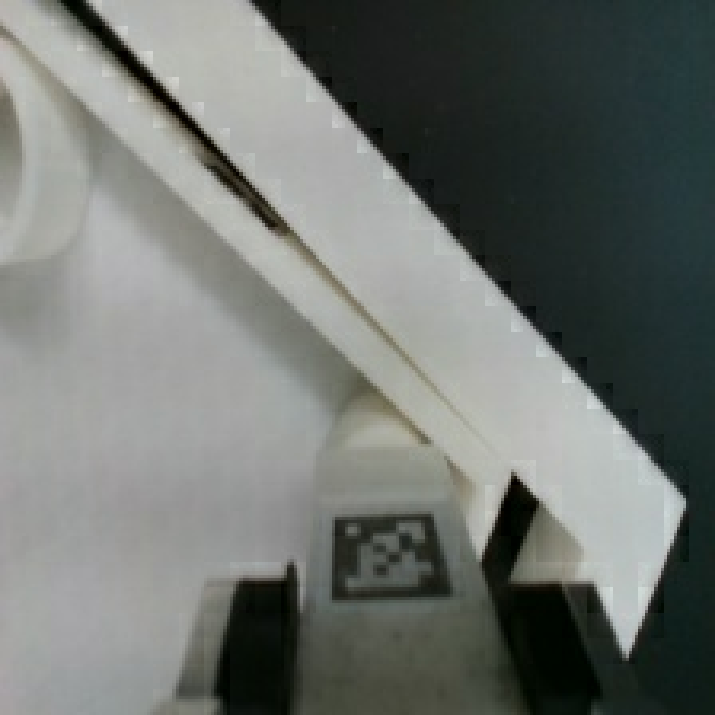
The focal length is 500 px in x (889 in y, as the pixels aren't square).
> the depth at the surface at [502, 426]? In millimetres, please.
Maybe 131 mm.
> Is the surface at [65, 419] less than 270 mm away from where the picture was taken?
yes
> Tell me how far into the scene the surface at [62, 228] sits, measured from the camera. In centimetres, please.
The camera is 14.4 cm from the surface at [62, 228].
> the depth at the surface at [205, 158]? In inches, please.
Roughly 5.1 in.
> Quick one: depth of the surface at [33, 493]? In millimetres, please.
Somewhere near 159 mm.
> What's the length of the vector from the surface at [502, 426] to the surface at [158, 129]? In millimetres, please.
I get 96 mm.
